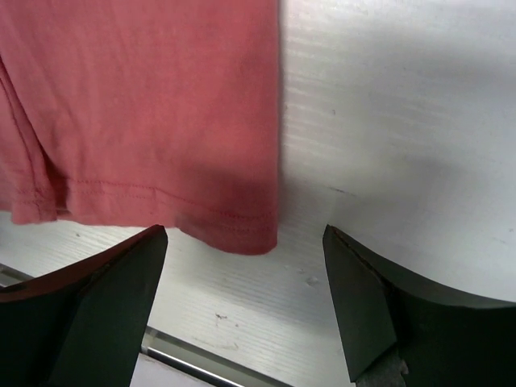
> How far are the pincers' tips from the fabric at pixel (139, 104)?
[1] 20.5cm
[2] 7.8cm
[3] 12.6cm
[2]
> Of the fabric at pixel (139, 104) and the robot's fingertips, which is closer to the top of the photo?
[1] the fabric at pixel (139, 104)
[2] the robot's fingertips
[1]
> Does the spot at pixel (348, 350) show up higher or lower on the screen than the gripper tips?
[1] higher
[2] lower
[2]
